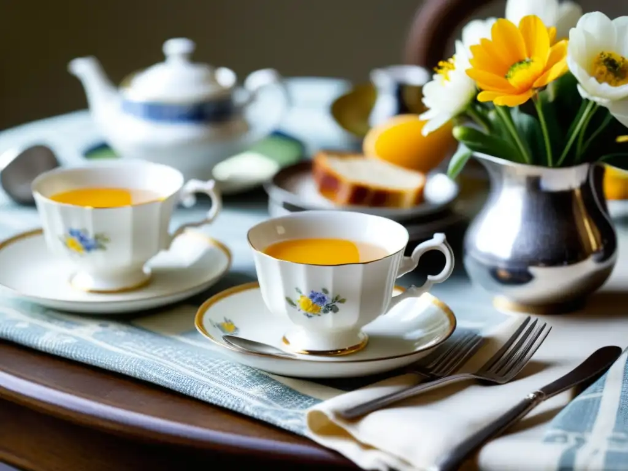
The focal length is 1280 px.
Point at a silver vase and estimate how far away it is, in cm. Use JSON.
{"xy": [541, 236], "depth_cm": 82.6}
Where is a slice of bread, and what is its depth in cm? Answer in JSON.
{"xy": [366, 181], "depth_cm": 100.3}
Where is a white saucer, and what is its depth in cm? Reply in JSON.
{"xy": [371, 360], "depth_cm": 73.0}
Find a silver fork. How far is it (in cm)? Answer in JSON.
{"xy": [487, 371], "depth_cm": 75.1}
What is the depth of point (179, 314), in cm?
84.8
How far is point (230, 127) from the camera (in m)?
1.066
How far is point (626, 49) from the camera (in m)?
0.775
